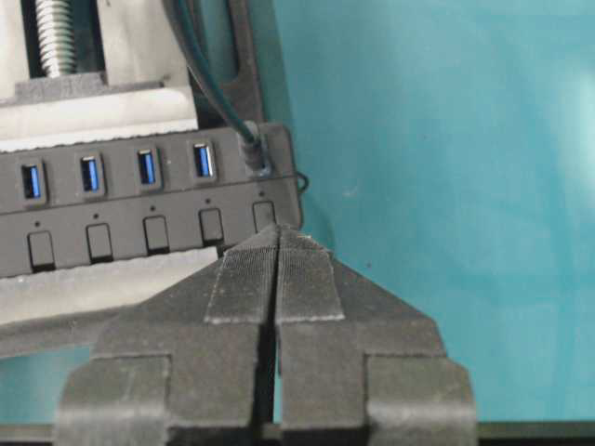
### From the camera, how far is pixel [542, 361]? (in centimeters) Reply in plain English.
The distance between the lens and pixel [542, 361] is 29.5 centimeters.

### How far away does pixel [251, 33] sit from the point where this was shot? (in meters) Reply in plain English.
From the viewpoint of this photo, pixel [251, 33] is 0.285 meters away.

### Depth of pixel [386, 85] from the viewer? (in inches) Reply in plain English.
The depth of pixel [386, 85] is 11.8 inches.

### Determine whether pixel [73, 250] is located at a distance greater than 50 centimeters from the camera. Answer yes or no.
No

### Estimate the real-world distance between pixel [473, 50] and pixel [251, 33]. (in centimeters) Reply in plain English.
In the real scene, pixel [473, 50] and pixel [251, 33] are separated by 11.3 centimeters, point to point.

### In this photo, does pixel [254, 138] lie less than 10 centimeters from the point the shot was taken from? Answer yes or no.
No

